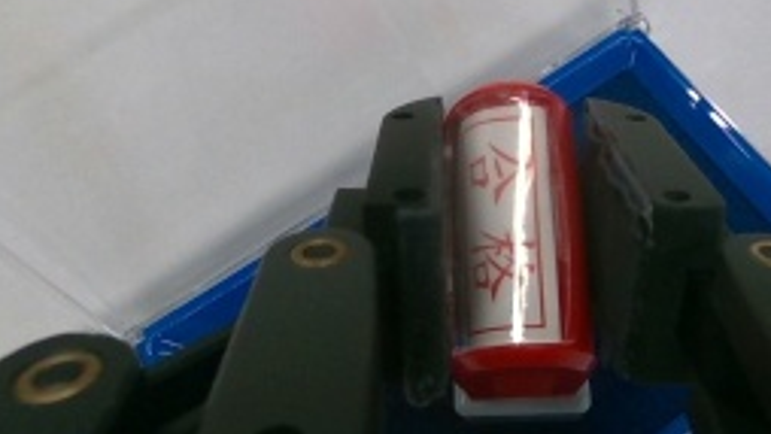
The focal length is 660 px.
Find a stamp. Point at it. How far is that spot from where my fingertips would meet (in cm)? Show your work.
Where the fingertips would meet: at (496, 190), depth ≈ 10.8 cm
Stamp: at (517, 244), depth ≈ 10.1 cm
Forward = object depth − fingertip depth = 10.1 − 10.8 = -0.7 cm
Right of the fingertips ≈ 0.3 cm
Down from the fingertips ≈ 0.9 cm
Total distance = √(forward² + right² + down²) = √((-0.7)² + 0.3² + 0.9²) = 1.2 cm
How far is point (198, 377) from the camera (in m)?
0.08
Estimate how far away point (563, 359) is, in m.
0.10
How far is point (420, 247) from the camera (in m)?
0.09
